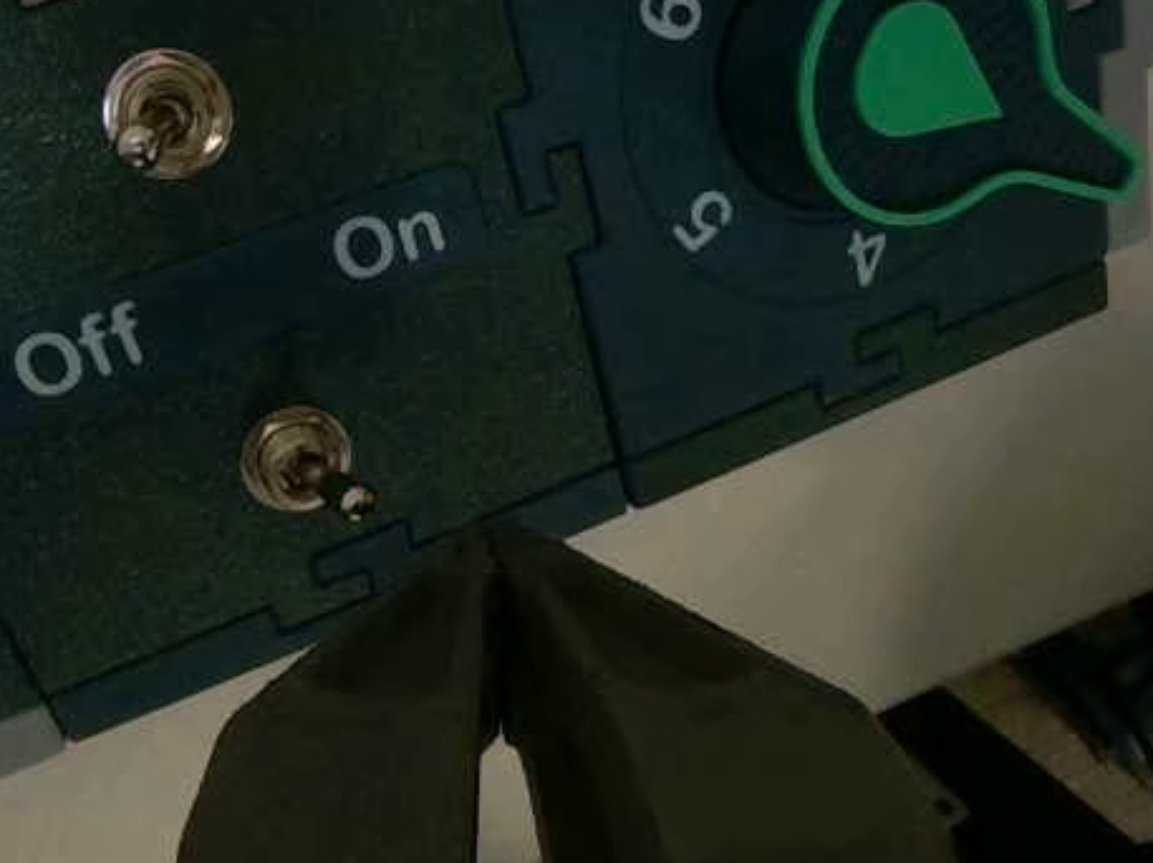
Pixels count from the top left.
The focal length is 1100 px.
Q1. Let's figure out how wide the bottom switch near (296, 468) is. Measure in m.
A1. Just about 0.017 meters.

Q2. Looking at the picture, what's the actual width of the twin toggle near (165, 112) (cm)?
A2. I'd put it at 1.8 centimeters.

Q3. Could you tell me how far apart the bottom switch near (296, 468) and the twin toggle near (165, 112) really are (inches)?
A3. Roughly 2.1 inches.

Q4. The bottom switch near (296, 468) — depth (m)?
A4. It's roughly 0.162 meters from the lens.

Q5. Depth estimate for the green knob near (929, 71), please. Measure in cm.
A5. Close to 15.2 centimeters.

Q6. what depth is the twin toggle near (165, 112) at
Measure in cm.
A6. 14.7 centimeters from the camera.

